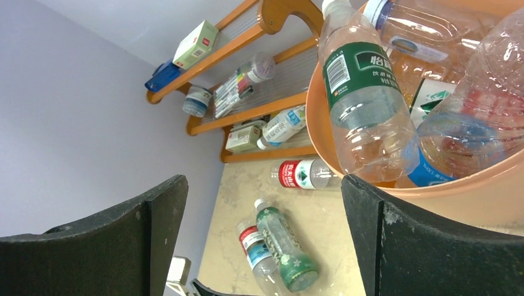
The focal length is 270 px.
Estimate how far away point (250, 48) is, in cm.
58.8
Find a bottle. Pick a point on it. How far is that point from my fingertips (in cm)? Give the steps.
Where the fingertips would meet: at (264, 179), depth ≈ 15.0 cm
Bottle: at (376, 139), depth ≈ 21.3 cm
Forward = object depth - fingertip depth = 21.3 - 15.0 = 6.3 cm
Right of the fingertips ≈ 8.9 cm
Down from the fingertips ≈ -2.6 cm
Total distance = √(forward² + right² + down²) = √(6.3² + 8.9² + (-2.6)²) = 11.2 cm
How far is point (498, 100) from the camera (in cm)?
19.1
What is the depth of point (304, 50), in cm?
52.1
